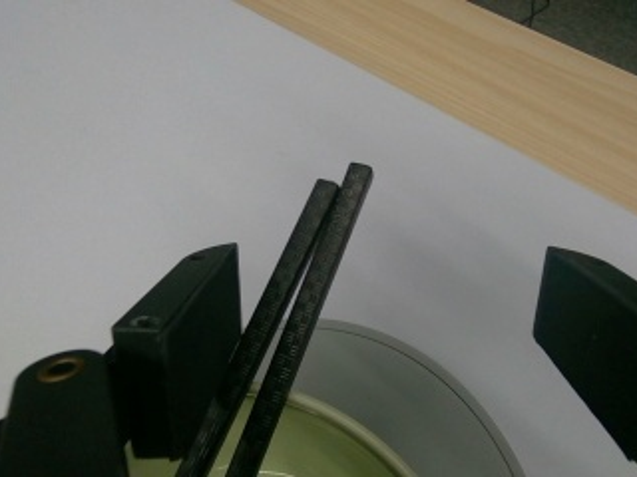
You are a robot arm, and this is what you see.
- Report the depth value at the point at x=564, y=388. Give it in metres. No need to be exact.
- 0.15m.
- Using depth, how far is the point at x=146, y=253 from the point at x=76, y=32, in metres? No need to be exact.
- 0.16m.
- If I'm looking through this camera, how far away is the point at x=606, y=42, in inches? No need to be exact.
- 42in.
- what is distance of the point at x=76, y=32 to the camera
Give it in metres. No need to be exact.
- 0.27m.
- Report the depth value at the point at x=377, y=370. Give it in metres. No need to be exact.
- 0.16m.
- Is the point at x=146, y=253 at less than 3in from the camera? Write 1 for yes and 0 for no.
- 0
